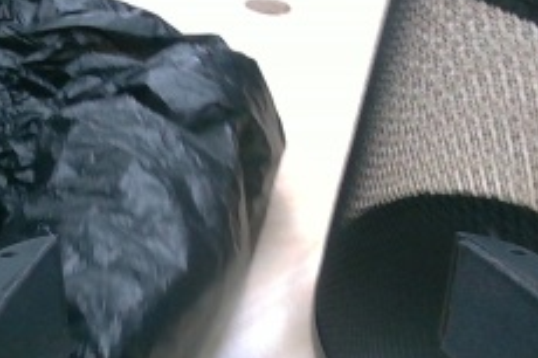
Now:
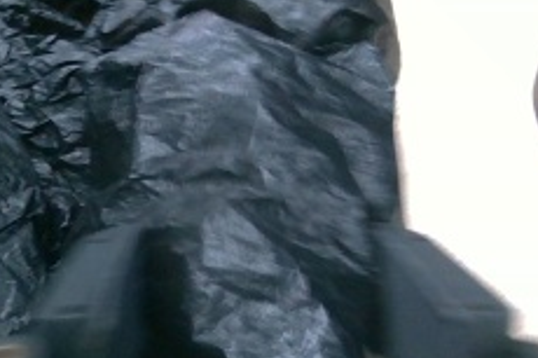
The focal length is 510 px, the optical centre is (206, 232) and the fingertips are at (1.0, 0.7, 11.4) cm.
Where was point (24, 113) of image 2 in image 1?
out of view
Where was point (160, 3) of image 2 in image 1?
[107, 83]
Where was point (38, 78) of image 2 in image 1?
[10, 120]
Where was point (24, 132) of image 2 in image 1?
out of view
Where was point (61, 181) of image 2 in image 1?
[13, 191]
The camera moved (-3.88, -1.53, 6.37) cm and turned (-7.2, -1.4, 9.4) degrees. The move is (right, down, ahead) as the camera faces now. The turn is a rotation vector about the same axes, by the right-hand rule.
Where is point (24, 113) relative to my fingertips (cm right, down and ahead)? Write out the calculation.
Same point in image 1: out of view, so can't triangulate
Estimated depth ≈ 15.1 cm
Right of the camera = (x - centre x) × depth / focal length = (24 - 206) × 15.1 / 510 = -5.4 cm
Down from the camera = (y - centre y) × depth / focal length = (113 - 232) × 15.1 / 510 = -3.5 cm
From the fingertips = (right, down, depth) - fingertips = (-5.4, -3.5, 15.1) - (1.0, 0.7, 11.4) = (-6.4, -4.2, 3.7) cm
Would the fingertips close on that exact spot? no
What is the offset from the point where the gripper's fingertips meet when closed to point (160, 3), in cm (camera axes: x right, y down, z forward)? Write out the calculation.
Same point in image 1: (107, 83)
Lens distortion: small
With the camera's turn undone = (107, 83) rotated by (7.2, 1.4, -9.4) degrees = (87, 30)
Shift in x = 87 - 160 = -73 px
Pixels from centre = 87 - 206 = -119 px
Depth = (focal length × move right - pixels from centre × move ahead) / shift = (510 × (-3.88) - (-119) × 6.37) / (-73) = (-1978.8 - (-758.03)) / (-73) = -1220.77 / (-73) = 16.7 cm
Right of the camera = (x - centre x) × depth / focal length = (160 - 206) × 16.7 / 510 = -1.5 cm
Down from the camera = (y - centre y) × depth / focal length = (3 - 232) × 16.7 / 510 = -7.5 cm
From the fingertips = (right, down, depth) - fingertips = (-1.5, -7.5, 16.7) - (1.0, 0.7, 11.4) = (-2.5, -8.2, 5.3) cm
Would the fingertips close on that exact spot? no
